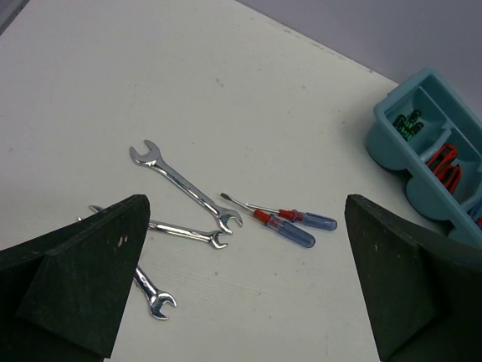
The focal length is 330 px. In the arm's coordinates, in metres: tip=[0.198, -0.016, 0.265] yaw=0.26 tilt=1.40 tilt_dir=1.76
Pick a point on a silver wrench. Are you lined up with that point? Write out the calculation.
Silver wrench: at (157, 297)
Going straight down, the gripper lands at: (153, 286)
Gap right in the image ≈ 0.006 m
Gap up in the image ≈ -0.011 m
Image right, in the arm's axes = (cos(yaw), sin(yaw)) = (cos(0.26), sin(0.26)) = (0.966, 0.257)
Image up, in the arm's axes = (-sin(yaw), cos(yaw)) = (-0.257, 0.966)
Move = gap right × image right + gap up × image up = 0.006 × (0.966, 0.257) + (-0.011) × (-0.257, 0.966) = (0.009, -0.009) m
Goal = tip + move = (0.198, -0.016) + (0.009, -0.009) = (0.207, -0.025) m
Length of the move = √(0.009² + (-0.009)²) = 0.013 m
Lined up (within 0.02 m)? 0.013 < 0.02, so yes
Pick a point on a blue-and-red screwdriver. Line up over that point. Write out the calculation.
Blue-and-red screwdriver: at (287, 230)
Going straight down, the gripper lands at: (153, 286)
Gap right in the image ≈ 0.176 m
Gap up in the image ≈ 0.090 m
Image right, in the arm's axes = (cos(yaw), sin(yaw)) = (cos(0.26), sin(0.26)) = (0.966, 0.257)
Image up, in the arm's axes = (-sin(yaw), cos(yaw)) = (-0.257, 0.966)
Move = gap right × image right + gap up × image up = 0.176 × (0.966, 0.257) + 0.090 × (-0.257, 0.966) = (0.147, 0.132) m
Goal = tip + move = (0.198, -0.016) + (0.147, 0.132) = (0.345, 0.116) m
Length of the move = √(0.147² + 0.132²) = 0.198 m
Lined up before moving (within 0.02 m)? 0.198 ≥ 0.02, so no
